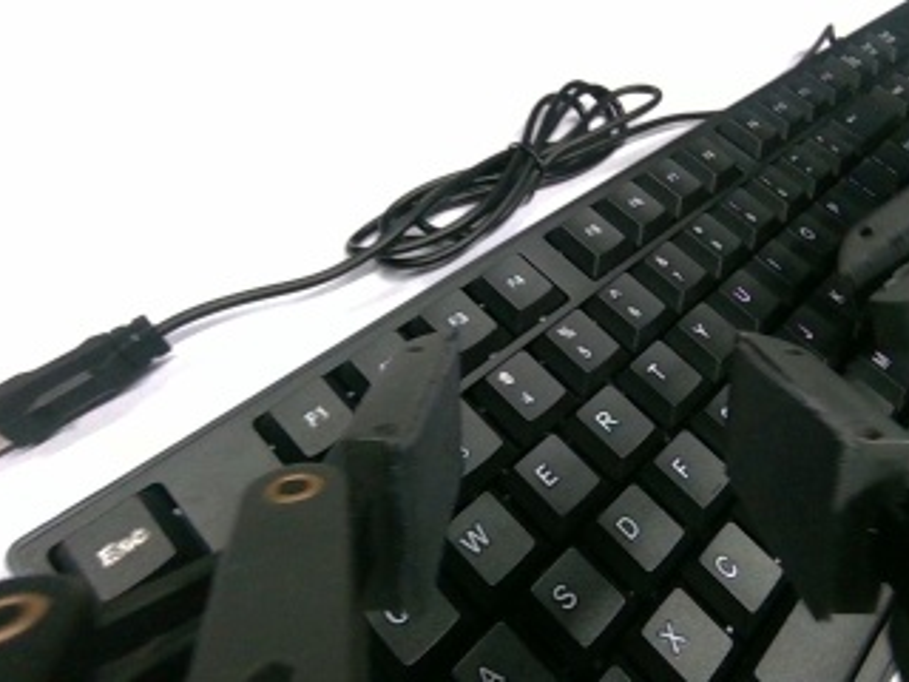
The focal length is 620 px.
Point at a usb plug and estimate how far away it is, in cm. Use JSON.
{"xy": [46, 396], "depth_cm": 12.9}
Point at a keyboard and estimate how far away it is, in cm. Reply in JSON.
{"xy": [612, 581], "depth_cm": 11.9}
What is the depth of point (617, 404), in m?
0.139
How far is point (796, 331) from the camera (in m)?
0.162
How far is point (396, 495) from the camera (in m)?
0.071
